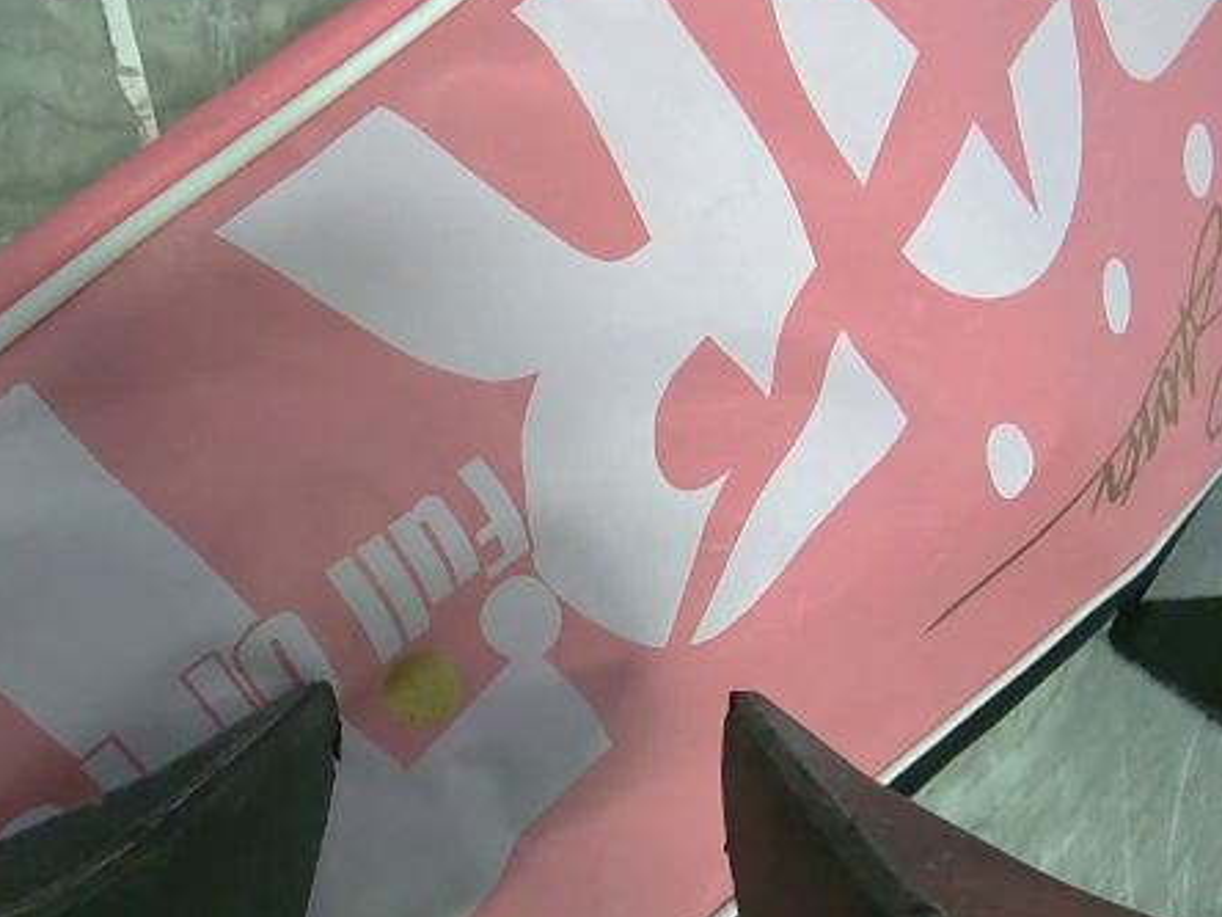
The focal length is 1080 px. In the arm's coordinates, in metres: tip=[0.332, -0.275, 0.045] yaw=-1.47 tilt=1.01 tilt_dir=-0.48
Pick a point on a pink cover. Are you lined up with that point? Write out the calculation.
Pink cover: at (774, 301)
Spot straight below the gripper: (439, 689)
Offset right in the image ≈ 0.061 m
Offset up in the image ≈ 0.062 m
Image right, in the arm's axes = (cos(yaw), sin(yaw)) = (cos(-1.47), sin(-1.47)) = (0.101, -0.995)
Image up, in the arm's axes = (-sin(yaw), cos(yaw)) = (0.995, 0.101)
Move = offset right × image right + offset up × image up = 0.061 × (0.101, -0.995) + 0.062 × (0.995, 0.101) = (0.068, -0.054) m
Target = tip + move = (0.332, -0.275) + (0.068, -0.054) = (0.400, -0.329) m
Distance to move = √(0.068² + (-0.054)²) = 0.087 m
Lined up (within 0.02 m)? 0.087 ≥ 0.02, so no
